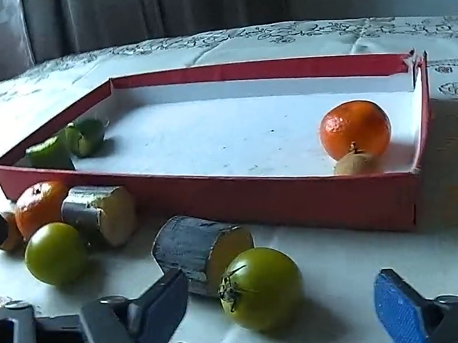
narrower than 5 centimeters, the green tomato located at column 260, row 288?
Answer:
yes
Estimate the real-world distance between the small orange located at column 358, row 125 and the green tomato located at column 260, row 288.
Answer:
13.4 centimeters
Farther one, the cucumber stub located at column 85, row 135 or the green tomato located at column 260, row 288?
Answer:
the cucumber stub
